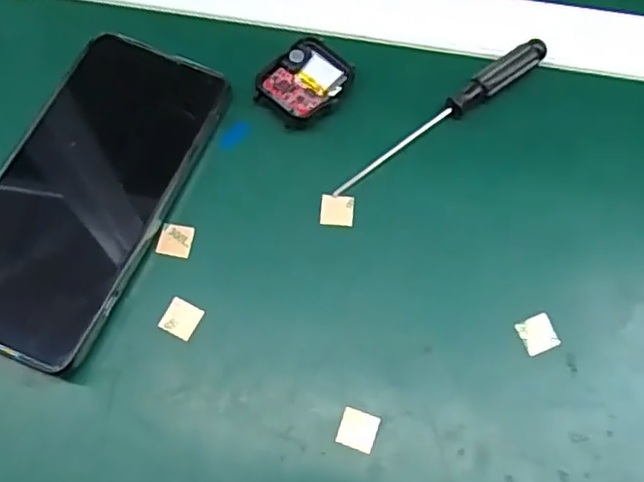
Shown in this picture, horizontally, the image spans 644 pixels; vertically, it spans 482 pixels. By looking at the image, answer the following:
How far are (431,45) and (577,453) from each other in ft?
0.69

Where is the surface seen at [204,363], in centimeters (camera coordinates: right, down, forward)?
(-5.1, 5.3, 27.7)

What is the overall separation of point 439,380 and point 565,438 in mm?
58

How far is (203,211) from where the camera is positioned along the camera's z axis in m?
0.30

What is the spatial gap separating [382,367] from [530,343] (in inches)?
2.64

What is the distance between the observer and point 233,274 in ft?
0.96

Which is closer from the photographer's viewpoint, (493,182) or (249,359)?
(249,359)

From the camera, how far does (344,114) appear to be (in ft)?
1.04

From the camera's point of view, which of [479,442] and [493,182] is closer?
[479,442]

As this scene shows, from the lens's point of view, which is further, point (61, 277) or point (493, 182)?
point (493, 182)

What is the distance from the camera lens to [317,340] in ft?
0.92

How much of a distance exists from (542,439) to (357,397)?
80 millimetres

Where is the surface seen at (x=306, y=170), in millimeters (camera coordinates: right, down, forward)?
(-8, -35, 310)

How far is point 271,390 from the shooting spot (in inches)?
10.75

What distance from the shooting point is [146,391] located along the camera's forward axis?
275 mm

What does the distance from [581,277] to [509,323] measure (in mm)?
42

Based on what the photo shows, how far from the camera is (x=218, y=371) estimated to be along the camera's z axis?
275 millimetres

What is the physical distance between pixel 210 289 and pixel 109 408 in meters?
0.07

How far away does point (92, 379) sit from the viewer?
0.911 feet

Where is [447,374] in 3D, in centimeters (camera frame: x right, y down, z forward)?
(5.5, 5.8, 27.7)

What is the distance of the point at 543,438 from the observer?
270mm
